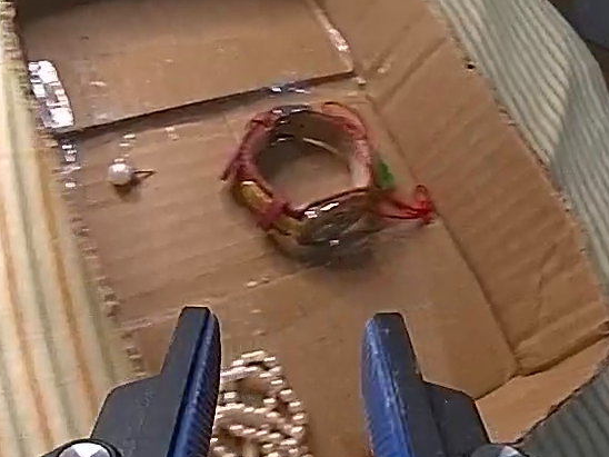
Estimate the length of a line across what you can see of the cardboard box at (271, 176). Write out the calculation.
Actual size ≈ 17.6 cm
Edges: (93, 257), (483, 80)
Size in the image = √((483 − 93)² + (257 − 80)²) = 428 px
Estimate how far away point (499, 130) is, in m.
0.279
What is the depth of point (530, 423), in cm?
20.4
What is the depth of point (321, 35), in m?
0.344
